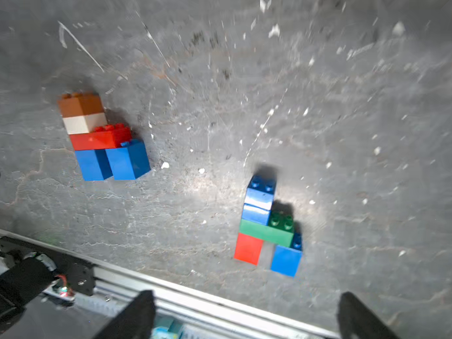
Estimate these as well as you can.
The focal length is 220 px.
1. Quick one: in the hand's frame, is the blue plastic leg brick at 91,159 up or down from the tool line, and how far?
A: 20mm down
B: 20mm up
A
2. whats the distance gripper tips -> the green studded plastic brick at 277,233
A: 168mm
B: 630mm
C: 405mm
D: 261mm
A
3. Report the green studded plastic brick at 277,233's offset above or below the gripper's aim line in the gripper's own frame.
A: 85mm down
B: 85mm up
A
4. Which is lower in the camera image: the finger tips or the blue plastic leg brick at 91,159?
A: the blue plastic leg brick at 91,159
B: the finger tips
B
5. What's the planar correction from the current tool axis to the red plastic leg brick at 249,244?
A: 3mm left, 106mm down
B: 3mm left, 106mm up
A
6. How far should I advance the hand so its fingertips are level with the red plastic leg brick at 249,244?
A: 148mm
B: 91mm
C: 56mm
A
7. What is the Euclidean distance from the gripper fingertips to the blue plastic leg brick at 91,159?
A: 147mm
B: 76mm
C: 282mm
C
